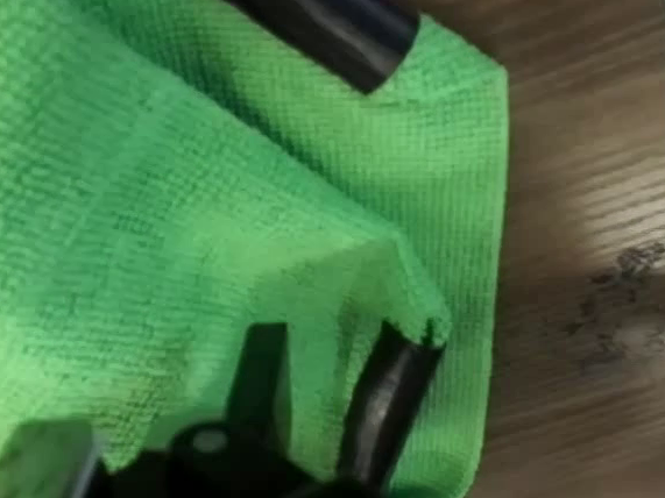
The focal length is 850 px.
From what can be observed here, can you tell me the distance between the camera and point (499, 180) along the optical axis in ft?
0.61

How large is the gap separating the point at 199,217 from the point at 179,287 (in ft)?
0.05

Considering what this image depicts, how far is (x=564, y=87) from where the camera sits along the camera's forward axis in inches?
7.00

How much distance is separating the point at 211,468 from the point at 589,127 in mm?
117

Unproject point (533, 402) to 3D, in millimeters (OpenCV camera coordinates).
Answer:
(56, 42, 232)

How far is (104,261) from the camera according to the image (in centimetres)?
16.2

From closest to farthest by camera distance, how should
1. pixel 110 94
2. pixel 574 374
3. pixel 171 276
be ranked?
pixel 110 94 < pixel 171 276 < pixel 574 374

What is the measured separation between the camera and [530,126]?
0.599 ft

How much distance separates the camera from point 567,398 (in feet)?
0.76

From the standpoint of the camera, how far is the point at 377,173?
0.604ft

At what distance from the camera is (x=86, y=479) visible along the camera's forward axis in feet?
0.34

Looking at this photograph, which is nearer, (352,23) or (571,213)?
(352,23)

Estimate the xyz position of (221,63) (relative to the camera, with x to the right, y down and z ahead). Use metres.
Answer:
(-0.021, -0.036, 0.169)

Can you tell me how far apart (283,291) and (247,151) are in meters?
0.04

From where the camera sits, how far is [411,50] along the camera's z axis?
16.2cm

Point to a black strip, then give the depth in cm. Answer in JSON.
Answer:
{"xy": [388, 410], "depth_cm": 20.5}

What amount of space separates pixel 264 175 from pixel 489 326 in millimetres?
73

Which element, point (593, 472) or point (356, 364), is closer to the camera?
point (356, 364)
